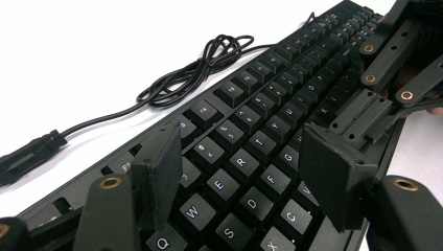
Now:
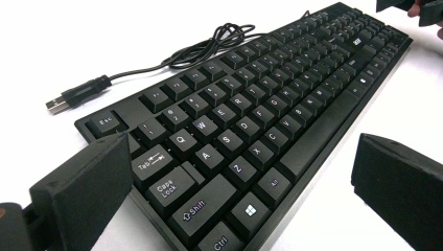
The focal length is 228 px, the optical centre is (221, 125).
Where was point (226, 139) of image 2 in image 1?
[228, 233]
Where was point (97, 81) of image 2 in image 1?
[44, 141]
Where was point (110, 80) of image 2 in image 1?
[63, 136]
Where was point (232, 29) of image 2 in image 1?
[226, 43]
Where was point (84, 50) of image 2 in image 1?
[31, 86]
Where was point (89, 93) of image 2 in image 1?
[31, 162]
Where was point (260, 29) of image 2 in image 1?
[260, 42]
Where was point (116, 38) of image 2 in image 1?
[78, 63]
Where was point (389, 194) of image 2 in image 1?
on the gripper
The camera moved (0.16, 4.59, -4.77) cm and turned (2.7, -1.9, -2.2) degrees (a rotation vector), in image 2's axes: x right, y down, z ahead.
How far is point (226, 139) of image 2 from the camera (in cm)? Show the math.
Match in image 1: (228, 233)
Lens distortion: small
Corrected for the turn = (228, 233) rotated by (-2.7, 1.9, 2.2) degrees = (231, 247)
Parallax in y = 247 - 139 = 108 px
Pixels from centre = 247 - 125 = 122 px
Depth = (focal length * move down - pixels from centre * move ahead) / parallax = (228 * 4.59 - 122 * (-4.77)) / 108 = (1046.52 - (-581.94)) / 108 = 1628.46 / 108 = 15.1 cm
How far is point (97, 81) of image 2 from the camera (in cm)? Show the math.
Match in image 1: (44, 141)
Lens distortion: small
Corrected for the turn = (44, 141) rotated by (-2.7, 1.9, 2.2) degrees = (55, 145)
Parallax in y = 145 - 81 = 64 px
Pixels from centre = 145 - 125 = 20 px
Depth = (focal length * move down - pixels from centre * move ahead) / parallax = (228 * 4.59 - 20 * (-4.77)) / 64 = (1046.52 - (-95.4)) / 64 = 1141.92 / 64 = 17.8 cm
